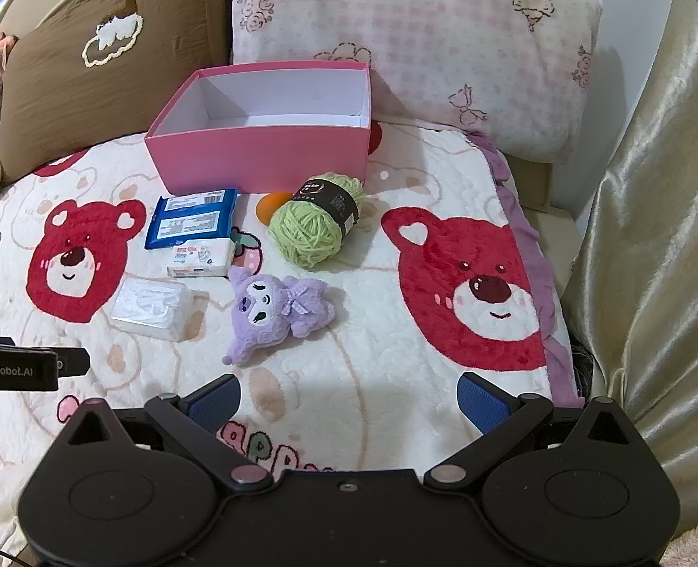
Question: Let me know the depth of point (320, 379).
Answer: 0.296 metres

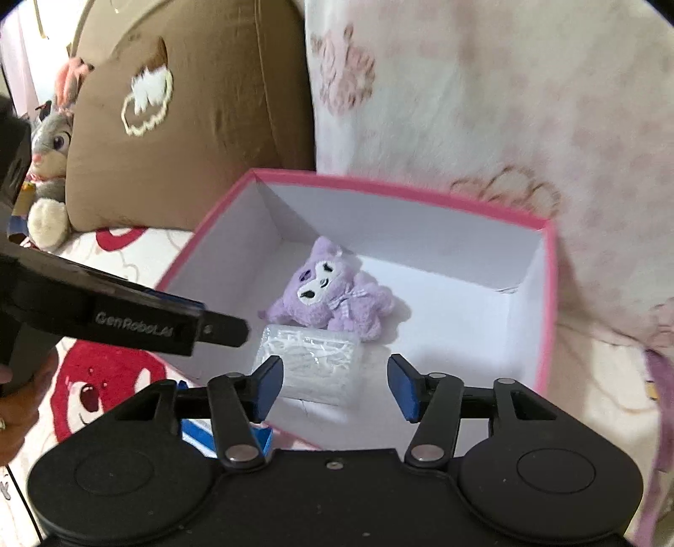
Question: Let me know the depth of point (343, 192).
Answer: 0.276 metres

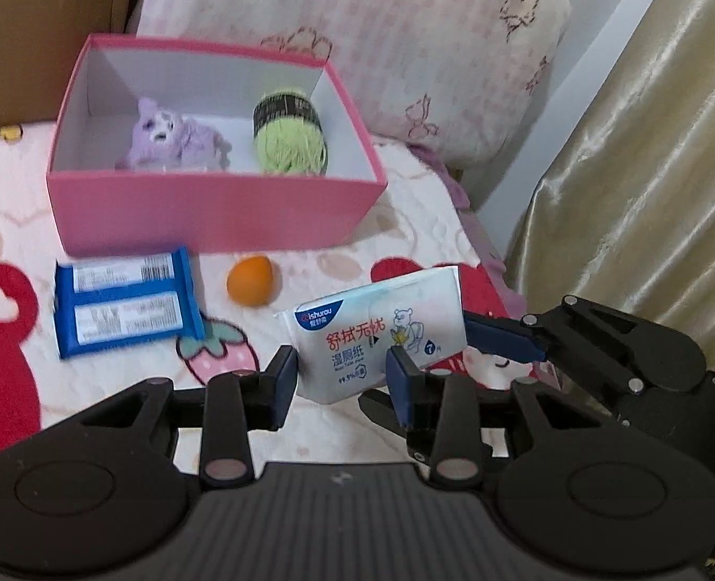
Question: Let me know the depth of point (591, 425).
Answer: 0.074 metres

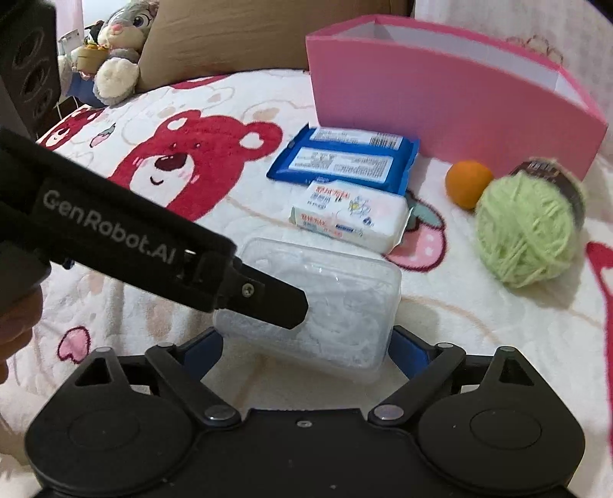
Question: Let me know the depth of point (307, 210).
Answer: 0.193 metres

